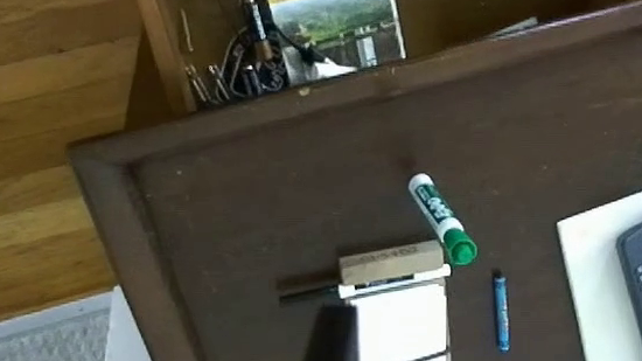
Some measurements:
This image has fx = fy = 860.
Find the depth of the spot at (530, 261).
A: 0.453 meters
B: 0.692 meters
B
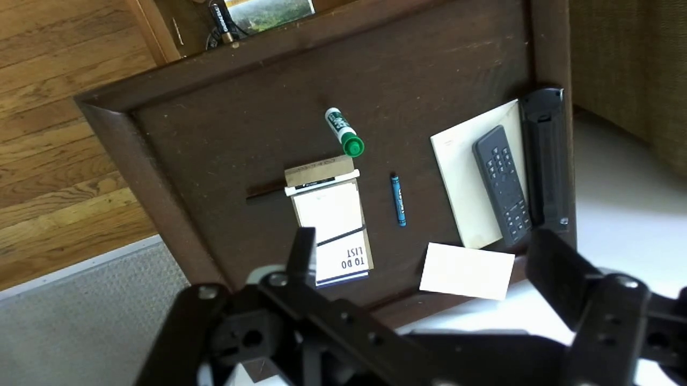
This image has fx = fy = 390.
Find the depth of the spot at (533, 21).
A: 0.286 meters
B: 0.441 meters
B
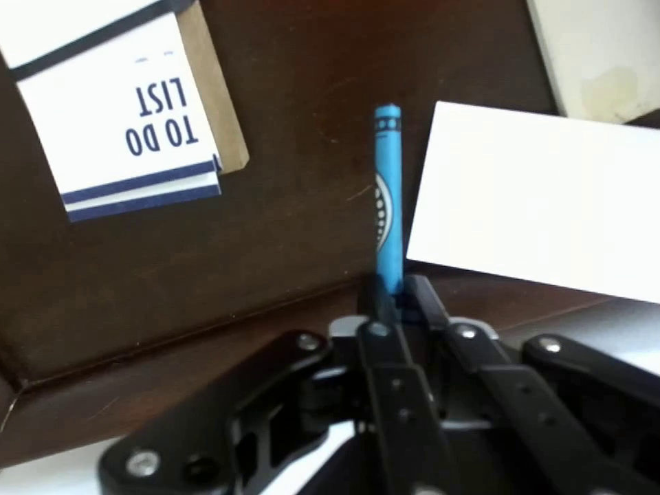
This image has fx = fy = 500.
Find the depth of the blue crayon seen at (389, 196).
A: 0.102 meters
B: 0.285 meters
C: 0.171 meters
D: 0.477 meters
C
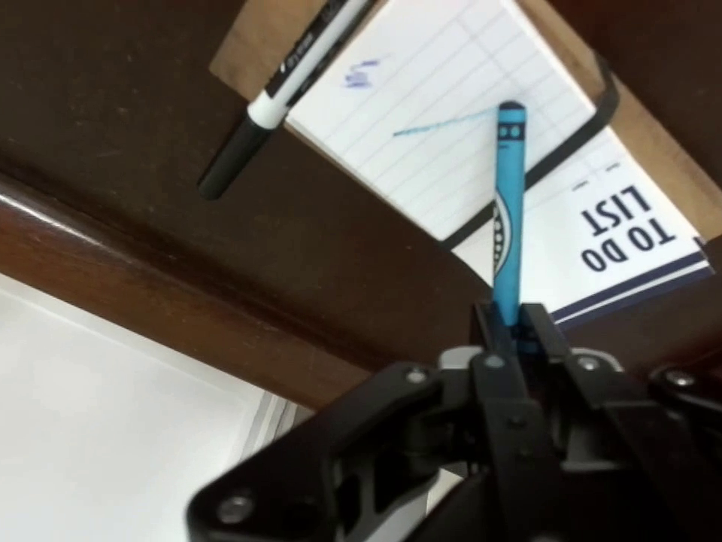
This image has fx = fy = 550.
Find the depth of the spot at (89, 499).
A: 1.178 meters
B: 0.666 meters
A
